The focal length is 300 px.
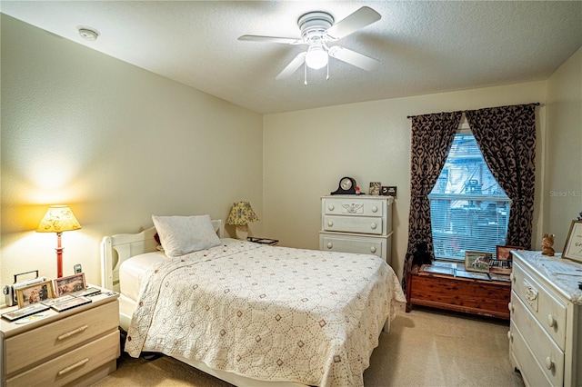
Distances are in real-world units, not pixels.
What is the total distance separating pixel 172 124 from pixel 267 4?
1871 millimetres

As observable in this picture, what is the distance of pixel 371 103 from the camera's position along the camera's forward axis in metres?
4.07

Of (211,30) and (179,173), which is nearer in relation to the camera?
(211,30)

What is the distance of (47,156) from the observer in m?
2.29

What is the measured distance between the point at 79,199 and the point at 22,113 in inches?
29.1

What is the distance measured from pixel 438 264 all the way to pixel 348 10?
3.01 meters

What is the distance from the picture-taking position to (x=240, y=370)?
5.77ft

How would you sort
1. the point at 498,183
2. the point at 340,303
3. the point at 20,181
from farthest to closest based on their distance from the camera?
the point at 498,183, the point at 20,181, the point at 340,303

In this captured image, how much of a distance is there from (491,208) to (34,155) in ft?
14.8

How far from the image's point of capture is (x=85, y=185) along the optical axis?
254cm

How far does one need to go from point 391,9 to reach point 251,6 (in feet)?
2.99

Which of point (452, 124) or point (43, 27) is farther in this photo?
point (452, 124)

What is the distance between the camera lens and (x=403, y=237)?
155 inches

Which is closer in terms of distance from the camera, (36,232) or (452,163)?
(36,232)

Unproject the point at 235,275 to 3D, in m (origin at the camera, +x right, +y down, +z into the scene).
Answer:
(-0.42, 0.62, 2.26)

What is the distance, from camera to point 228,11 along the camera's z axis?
1.96m

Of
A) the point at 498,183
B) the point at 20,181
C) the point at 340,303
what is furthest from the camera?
the point at 498,183

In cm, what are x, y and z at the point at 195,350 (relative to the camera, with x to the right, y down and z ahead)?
(-62, 103, 195)

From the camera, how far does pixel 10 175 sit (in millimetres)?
2098

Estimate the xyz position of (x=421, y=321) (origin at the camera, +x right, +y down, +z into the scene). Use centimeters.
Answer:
(138, 135, 315)

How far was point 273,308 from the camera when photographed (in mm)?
1765

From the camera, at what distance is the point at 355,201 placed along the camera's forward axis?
379cm

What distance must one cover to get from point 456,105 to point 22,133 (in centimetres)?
427
